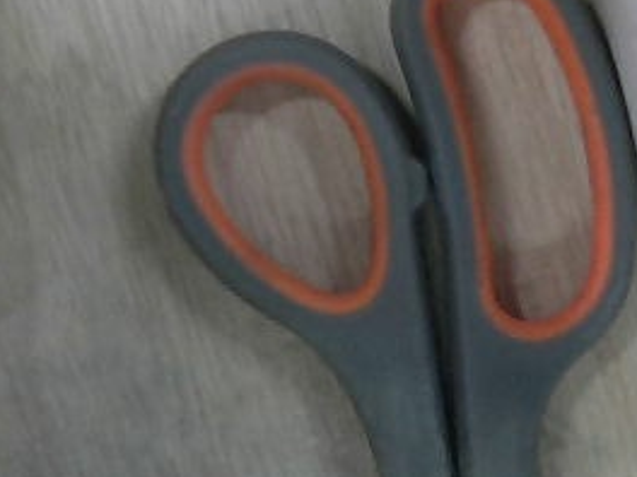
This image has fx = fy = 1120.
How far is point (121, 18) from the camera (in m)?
0.186
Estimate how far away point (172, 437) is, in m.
0.195
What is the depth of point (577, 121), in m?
0.196
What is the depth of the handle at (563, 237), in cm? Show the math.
Real span ≈ 3.2 cm
Opposite edges: (450, 255), (634, 227)
Apparent span = √((634 − 450)² + (255 − 227)²) = 186 px
Distance = focal length × real span ÷ apparent span = 1120 × 3.2 ÷ 186 = 19.3 cm
